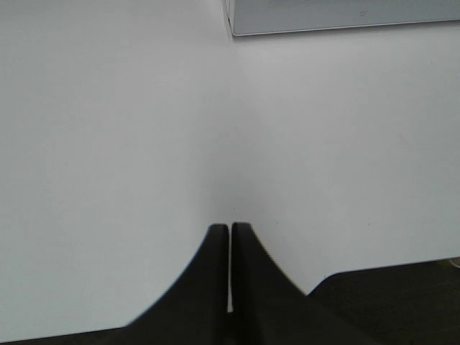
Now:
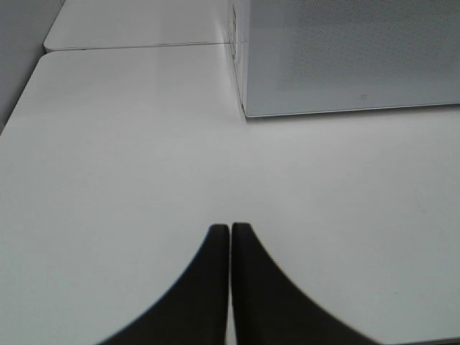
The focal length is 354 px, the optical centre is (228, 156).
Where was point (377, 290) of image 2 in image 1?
[355, 223]
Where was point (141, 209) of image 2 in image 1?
[127, 147]
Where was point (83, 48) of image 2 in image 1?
out of view
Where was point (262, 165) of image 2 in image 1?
[251, 95]
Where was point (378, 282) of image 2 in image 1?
[356, 216]
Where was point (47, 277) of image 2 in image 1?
[43, 220]
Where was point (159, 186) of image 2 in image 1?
[143, 121]
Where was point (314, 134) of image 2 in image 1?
[307, 56]
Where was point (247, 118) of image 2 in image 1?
[234, 37]
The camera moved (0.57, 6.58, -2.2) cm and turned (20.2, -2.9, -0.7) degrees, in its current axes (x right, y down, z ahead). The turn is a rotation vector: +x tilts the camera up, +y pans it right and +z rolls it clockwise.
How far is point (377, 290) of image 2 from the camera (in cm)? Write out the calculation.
Match in image 1: (355, 223)
Lens distortion: small
Without the rotation = (355, 223) rotated by (-20.2, 2.9, 0.7) degrees = (395, 373)
Shift in y = 373 - 290 = 83 px
Pixels from centre = 373 - 156 = 217 px
Depth = (focal length * move down - pixels from centre * move ahead) / shift = (354 * 6.58 - 217 * (-2.2)) / 83 = (2329.32 - (-477.4)) / 83 = 2806.72 / 83 = 33.8 cm
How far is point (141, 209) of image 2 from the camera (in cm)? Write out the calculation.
Match in image 1: (127, 147)
Lens distortion: small
Without the rotation = (127, 147) rotated by (-20.2, 2.9, 0.7) degrees = (141, 274)
Shift in y = 274 - 209 = 65 px
Pixels from centre = 274 - 156 = 118 px
Depth = (focal length * move down - pixels from centre * move ahead) / shift = (354 * 6.58 - 118 * (-2.2)) / 65 = (2329.32 - (-259.6)) / 65 = 2588.92 / 65 = 39.8 cm
